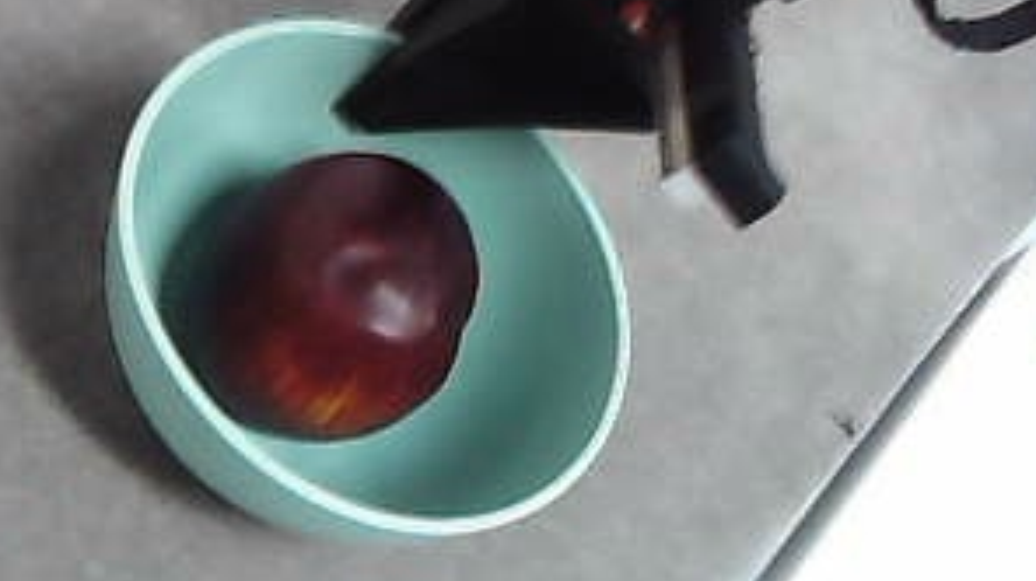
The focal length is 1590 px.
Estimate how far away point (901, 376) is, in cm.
48.8
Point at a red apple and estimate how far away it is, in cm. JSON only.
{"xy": [344, 274], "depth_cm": 33.0}
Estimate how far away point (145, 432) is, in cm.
36.2
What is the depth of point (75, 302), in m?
0.366
